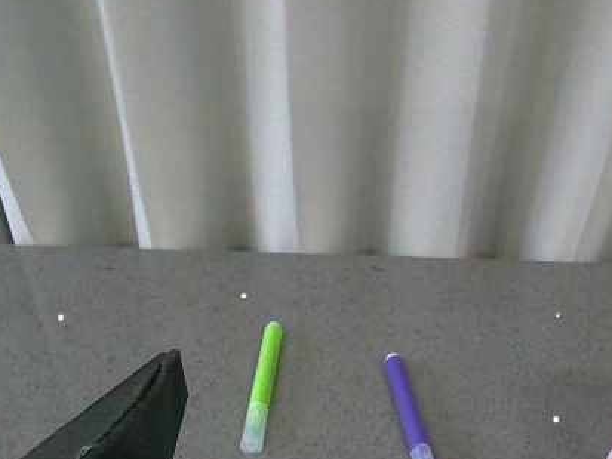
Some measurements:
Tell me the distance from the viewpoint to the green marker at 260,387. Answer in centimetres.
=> 47.1
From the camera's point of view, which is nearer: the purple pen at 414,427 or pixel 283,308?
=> purple pen at 414,427
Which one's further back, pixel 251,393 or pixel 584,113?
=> pixel 584,113
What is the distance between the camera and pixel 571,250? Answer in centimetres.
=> 63.7
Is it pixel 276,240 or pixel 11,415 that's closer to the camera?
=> pixel 11,415
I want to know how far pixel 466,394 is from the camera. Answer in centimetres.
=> 47.0
